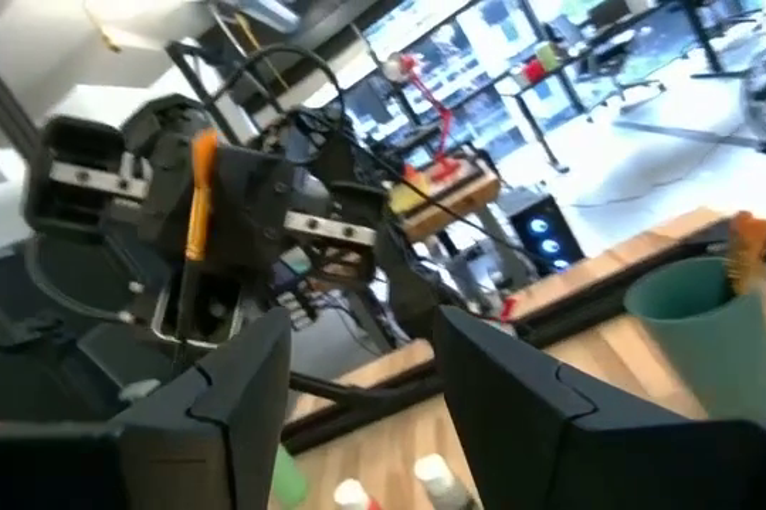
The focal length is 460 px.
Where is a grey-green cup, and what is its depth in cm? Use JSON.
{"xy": [707, 326], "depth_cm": 33.9}
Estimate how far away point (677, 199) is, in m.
2.43
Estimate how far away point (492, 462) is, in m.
0.08
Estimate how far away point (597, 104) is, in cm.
428.9
